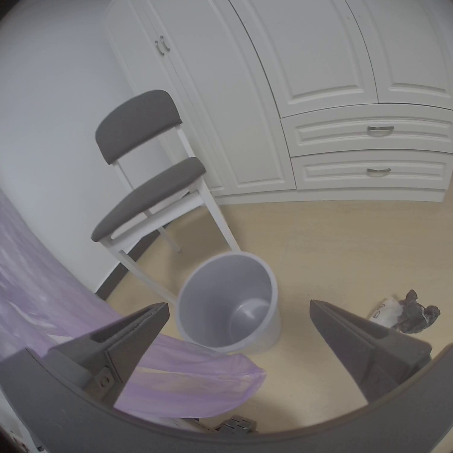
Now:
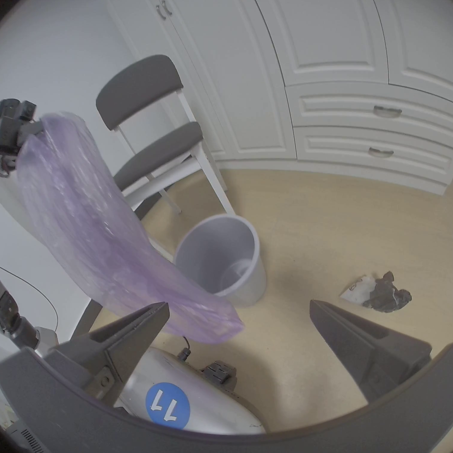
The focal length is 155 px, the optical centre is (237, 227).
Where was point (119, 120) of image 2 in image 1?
[118, 154]
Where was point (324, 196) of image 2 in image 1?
[329, 223]
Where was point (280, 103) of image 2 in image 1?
[277, 135]
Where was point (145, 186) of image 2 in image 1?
[143, 223]
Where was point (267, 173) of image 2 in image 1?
[267, 206]
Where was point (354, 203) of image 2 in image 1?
[360, 226]
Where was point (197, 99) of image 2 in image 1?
[195, 136]
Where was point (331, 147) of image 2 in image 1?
[329, 174]
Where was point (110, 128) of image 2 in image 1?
[108, 162]
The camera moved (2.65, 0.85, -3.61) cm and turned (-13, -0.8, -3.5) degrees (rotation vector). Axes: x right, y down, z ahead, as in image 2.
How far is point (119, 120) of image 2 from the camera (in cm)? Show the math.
Match in image 1: (118, 154)
Lens distortion: too large to triangulate
Depth by eye ≈ 48.7 cm
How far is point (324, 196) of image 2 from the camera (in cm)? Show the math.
Match in image 1: (329, 223)
Lens distortion: too large to triangulate
Depth by eye ≈ 64.1 cm
